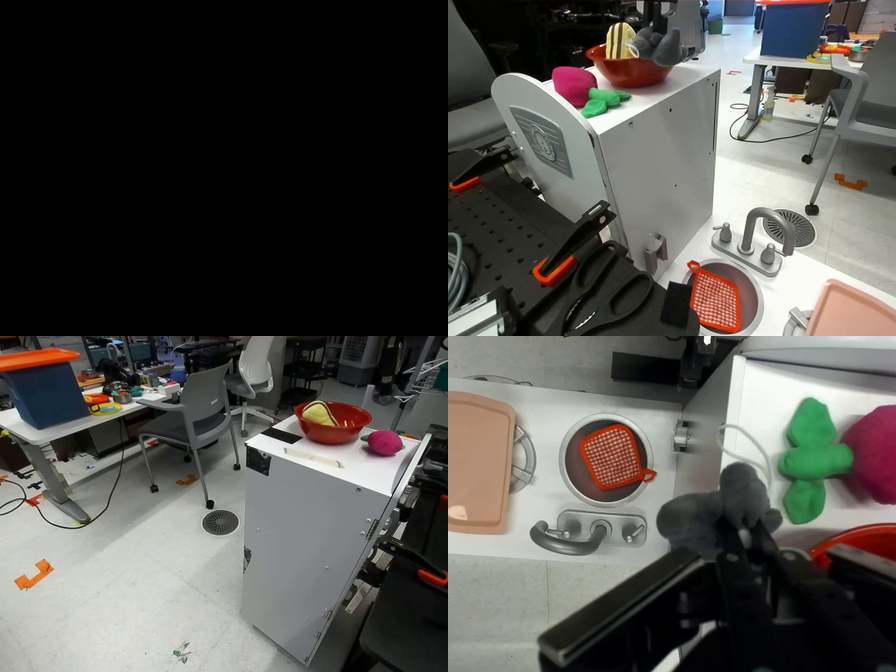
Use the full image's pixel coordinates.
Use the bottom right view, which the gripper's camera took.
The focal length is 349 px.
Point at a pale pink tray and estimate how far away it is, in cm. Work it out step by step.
Location: (463, 461)
Opposite edges: (458, 532), (468, 393)
Span in the image = √((468 − 458)² + (532 − 393)²) = 139 px
Physical span ≈ 22.7 cm
Depth = focal length × physical span ÷ span in the image = 349 × 22.7 ÷ 139 = 57.0 cm
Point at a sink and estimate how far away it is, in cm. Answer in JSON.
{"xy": [575, 476], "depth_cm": 62.1}
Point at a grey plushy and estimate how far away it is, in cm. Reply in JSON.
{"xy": [689, 520], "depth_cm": 16.2}
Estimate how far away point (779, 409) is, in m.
0.241
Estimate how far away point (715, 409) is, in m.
0.289
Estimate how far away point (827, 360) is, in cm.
22.3
